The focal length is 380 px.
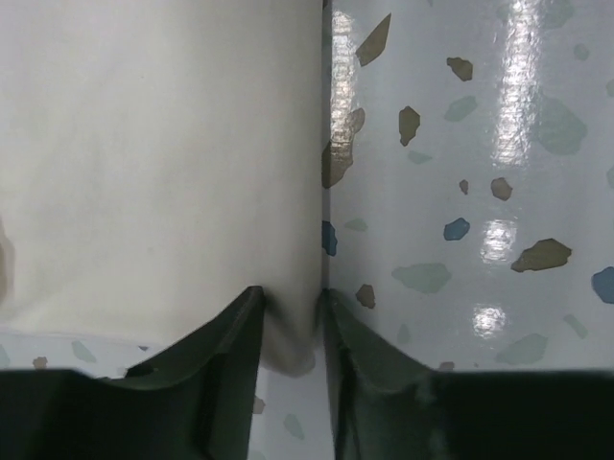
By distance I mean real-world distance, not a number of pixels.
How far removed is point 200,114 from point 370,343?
11.0 cm

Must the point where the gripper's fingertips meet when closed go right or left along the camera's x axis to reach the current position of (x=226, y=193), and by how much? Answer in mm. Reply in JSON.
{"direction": "left", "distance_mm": 27}

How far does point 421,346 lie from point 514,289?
0.041 m

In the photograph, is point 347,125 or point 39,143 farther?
point 39,143

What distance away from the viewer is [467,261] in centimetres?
13.8

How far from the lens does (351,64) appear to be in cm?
13.4

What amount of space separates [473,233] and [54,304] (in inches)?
7.64

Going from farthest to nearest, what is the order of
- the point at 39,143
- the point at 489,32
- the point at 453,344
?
1. the point at 39,143
2. the point at 453,344
3. the point at 489,32

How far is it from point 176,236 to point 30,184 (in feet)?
0.254

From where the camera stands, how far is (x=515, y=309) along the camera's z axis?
5.40 inches

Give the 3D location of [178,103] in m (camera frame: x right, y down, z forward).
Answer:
(-0.054, -0.052, 0.148)

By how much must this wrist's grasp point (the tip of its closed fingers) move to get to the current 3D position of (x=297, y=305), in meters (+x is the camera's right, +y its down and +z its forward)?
(0.002, 0.005, 0.004)

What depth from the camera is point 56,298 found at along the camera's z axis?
180 millimetres

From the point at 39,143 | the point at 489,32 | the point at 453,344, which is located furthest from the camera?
the point at 39,143

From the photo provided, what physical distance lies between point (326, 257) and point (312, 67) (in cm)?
7.1

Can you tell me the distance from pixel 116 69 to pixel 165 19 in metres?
0.029

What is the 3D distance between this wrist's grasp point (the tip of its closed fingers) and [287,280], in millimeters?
6

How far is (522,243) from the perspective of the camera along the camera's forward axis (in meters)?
0.133

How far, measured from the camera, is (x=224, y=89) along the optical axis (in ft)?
0.468

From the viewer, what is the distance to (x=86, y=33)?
152mm

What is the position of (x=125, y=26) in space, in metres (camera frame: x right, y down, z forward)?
(-0.075, -0.083, 0.148)

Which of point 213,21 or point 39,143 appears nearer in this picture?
point 213,21

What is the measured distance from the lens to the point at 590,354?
13.4 cm

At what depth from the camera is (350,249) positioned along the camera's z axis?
0.147 metres

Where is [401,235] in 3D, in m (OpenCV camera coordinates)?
(0.033, 0.001, 0.141)

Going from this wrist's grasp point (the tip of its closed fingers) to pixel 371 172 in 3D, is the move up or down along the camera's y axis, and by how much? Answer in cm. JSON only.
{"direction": "up", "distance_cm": 4.7}
